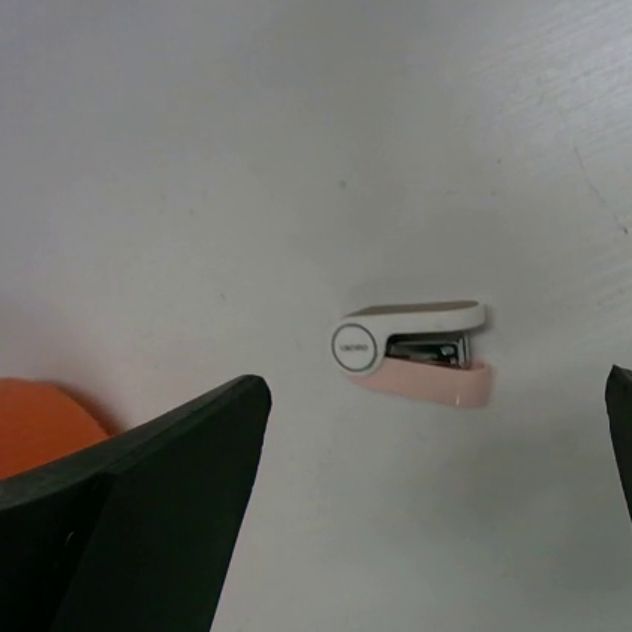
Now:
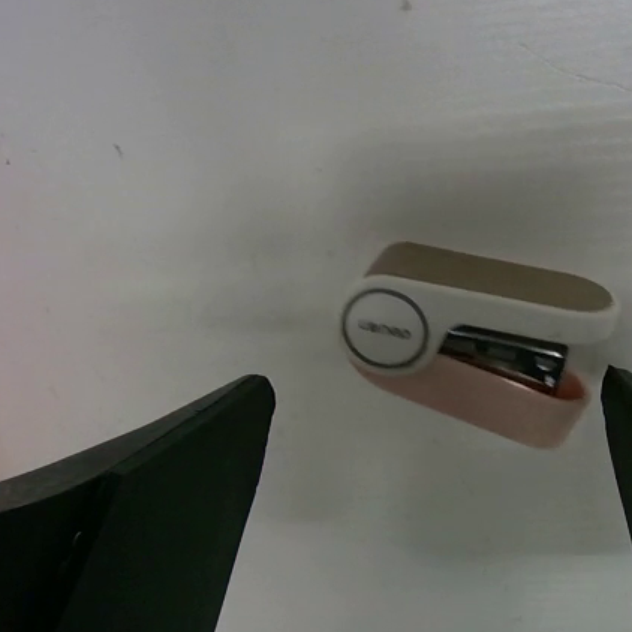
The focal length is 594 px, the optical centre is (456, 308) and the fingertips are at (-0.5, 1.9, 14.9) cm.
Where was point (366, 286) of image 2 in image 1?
[340, 324]
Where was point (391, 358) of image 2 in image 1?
[360, 364]
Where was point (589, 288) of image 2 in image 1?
[468, 302]
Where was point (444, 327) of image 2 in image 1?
[383, 338]
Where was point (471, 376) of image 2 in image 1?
[408, 367]
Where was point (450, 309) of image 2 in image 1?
[384, 327]
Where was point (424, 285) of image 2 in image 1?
[370, 317]
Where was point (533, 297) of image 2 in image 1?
[429, 309]
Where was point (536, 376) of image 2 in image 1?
[445, 360]
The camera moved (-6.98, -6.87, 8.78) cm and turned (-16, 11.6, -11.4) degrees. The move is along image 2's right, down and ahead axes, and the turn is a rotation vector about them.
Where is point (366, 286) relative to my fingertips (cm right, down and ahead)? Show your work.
Match in image 1: (340, 324)
Lens distortion: small
Without the rotation = (340, 324) rotated by (16, -11.6, 11.4) degrees = (217, 112)
Parallax in y = 112 - 286 = -174 px
Pixels from centre = 112 - 308 = -196 px
Depth = (focal length * move down - pixels from centre * move ahead) / parallax = (594 * (-6.87) - (-196) * 8.78) / (-174) = (-4080.78 - (-1720.88)) / (-174) = -2359.9 / (-174) = 13.6 cm
Right of the camera = (x - centre x) * depth / focal length = (366 - 456) * 13.6 / 594 = -2.1 cm
Down from the camera = (y - centre y) * depth / focal length = (286 - 308) * 13.6 / 594 = -0.5 cm
From the fingertips = (right, down, depth) - fingertips = (-2.1, -0.5, 13.6) - (-0.5, 1.9, 14.9) = (-1.6, -2.4, -1.3) cm
Would closing now pinch that exact spot? no
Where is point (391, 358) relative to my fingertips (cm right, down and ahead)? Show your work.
Match in image 1: (360, 364)
Lens distortion: small
Without the rotation = (360, 364) rotated by (16, -11.6, 11.4) degrees = (235, 161)
Parallax in y = 161 - 358 = -197 px
Pixels from centre = 161 - 308 = -147 px
Depth = (focal length * move down - pixels from centre * move ahead) / parallax = (594 * (-6.87) - (-147) * 8.78) / (-197) = (-4080.78 - (-1290.66)) / (-197) = -2790.12 / (-197) = 14.2 cm
Right of the camera = (x - centre x) * depth / focal length = (391 - 456) * 14.2 / 594 = -1.6 cm
Down from the camera = (y - centre y) * depth / focal length = (358 - 308) * 14.2 / 594 = 1.2 cm
From the fingertips = (right, down, depth) - fingertips = (-1.6, 1.2, 14.2) - (-0.5, 1.9, 14.9) = (-1.1, -0.7, -0.7) cm
Would closing now pinch that exact spot? maybe
